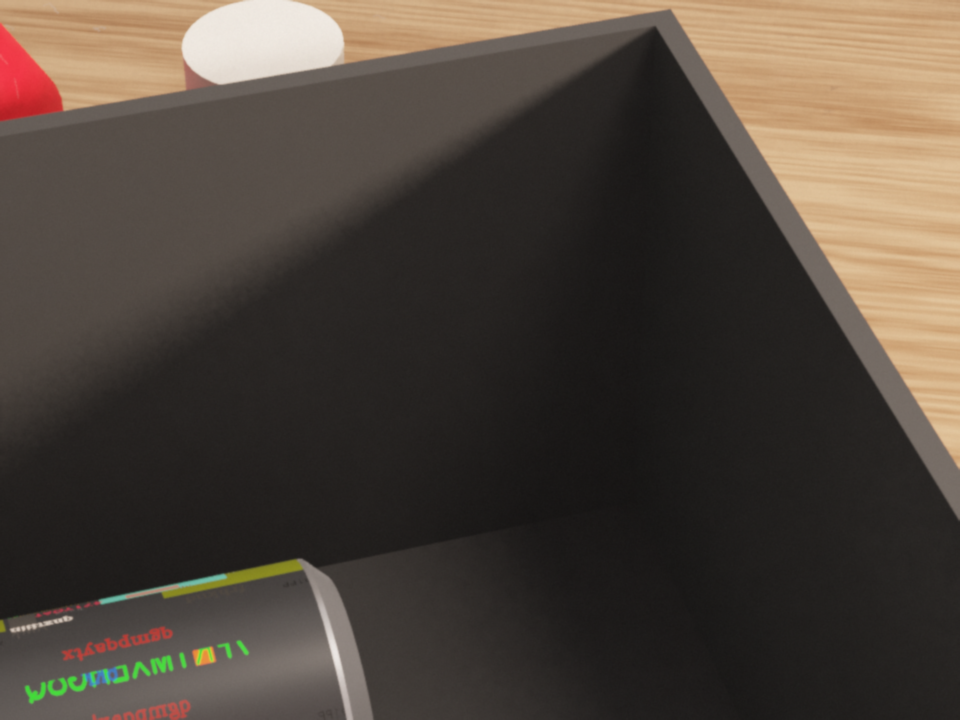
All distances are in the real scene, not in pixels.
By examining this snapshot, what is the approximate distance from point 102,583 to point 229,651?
0.267 feet

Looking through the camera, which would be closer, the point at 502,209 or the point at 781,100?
the point at 502,209

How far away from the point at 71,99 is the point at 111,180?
0.691 feet

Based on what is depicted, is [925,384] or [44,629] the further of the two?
[925,384]

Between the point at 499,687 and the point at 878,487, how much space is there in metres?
0.126

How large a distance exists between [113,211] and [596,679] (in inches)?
5.19

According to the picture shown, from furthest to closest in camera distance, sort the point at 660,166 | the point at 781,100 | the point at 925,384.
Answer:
the point at 781,100
the point at 925,384
the point at 660,166

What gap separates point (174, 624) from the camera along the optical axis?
1.509ft

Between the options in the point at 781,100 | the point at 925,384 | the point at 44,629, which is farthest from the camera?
the point at 781,100

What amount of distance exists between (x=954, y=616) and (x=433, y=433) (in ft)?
0.519

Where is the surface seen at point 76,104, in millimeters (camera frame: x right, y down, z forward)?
(-100, -64, 674)

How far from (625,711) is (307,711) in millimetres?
84

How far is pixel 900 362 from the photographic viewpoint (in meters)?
0.597

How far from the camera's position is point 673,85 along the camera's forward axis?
1.573 feet

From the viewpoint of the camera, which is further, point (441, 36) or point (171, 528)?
point (441, 36)

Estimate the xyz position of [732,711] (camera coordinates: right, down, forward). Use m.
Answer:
(0.048, 0.067, 0.515)

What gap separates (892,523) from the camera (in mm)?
413

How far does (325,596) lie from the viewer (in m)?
0.466

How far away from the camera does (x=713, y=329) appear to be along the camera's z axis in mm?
484

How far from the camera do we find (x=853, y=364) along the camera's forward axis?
41.7cm

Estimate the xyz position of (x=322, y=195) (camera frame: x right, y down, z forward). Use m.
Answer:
(-0.028, -0.030, 0.486)

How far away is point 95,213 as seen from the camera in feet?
1.556

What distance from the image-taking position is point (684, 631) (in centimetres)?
53.1
